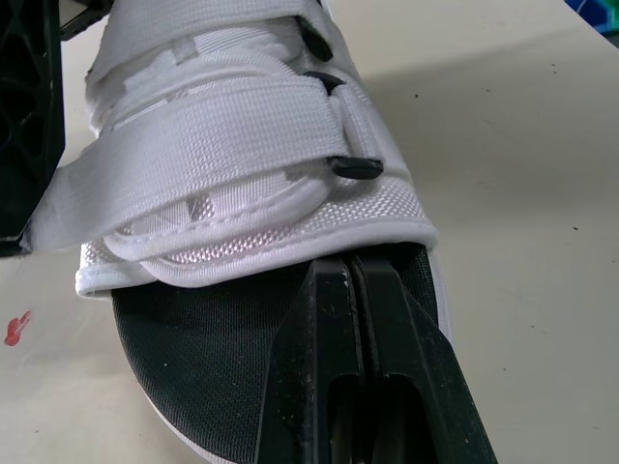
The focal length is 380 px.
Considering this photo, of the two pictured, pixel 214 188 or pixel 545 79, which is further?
pixel 545 79

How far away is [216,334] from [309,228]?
4.0cm

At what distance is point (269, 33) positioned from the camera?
10.1cm

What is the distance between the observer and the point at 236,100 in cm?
8.7

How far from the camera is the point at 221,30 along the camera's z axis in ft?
0.321

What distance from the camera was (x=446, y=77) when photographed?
0.187 metres

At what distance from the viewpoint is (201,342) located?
9.9 centimetres

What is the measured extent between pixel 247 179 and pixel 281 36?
1.90 inches

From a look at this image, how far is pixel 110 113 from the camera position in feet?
0.318

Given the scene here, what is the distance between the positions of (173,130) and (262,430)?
67 millimetres

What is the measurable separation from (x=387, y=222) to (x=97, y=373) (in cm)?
10.7

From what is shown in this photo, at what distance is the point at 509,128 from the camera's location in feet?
0.533

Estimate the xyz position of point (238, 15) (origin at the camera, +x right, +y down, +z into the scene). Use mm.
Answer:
(-19, -57, 99)

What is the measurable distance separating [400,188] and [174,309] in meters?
0.068

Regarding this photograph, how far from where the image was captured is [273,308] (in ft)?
0.322

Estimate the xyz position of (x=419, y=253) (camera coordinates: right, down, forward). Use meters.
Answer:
(0.027, 0.005, 0.095)

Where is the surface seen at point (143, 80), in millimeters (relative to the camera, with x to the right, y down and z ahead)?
(-43, -39, 96)

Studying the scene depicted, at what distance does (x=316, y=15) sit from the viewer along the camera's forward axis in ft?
0.359

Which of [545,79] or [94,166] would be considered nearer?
[94,166]

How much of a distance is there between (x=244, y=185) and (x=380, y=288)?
36 mm

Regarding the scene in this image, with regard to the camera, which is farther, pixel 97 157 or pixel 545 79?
pixel 545 79
